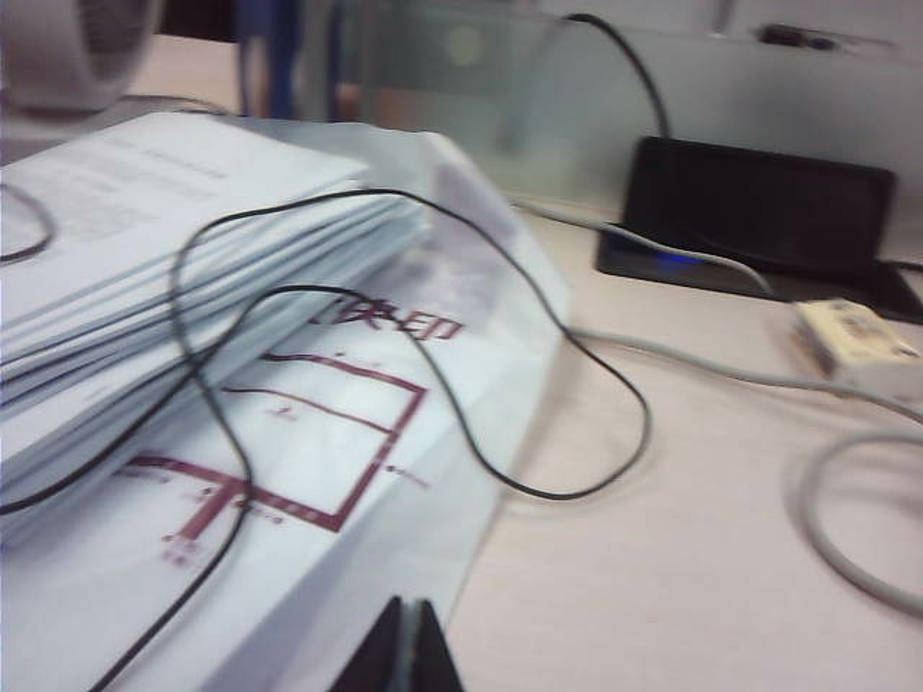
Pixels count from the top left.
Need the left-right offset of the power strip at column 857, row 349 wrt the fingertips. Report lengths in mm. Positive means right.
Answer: 241
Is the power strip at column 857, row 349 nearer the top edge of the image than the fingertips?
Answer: yes
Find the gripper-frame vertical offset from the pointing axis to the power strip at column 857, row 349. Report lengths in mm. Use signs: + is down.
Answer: 117
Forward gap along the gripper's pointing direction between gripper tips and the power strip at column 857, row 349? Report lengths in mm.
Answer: 290
